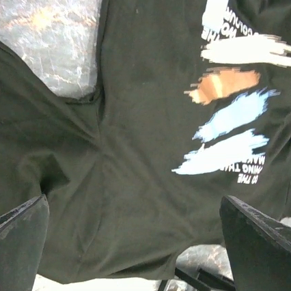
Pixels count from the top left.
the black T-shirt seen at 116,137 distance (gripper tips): 16.8 centimetres.
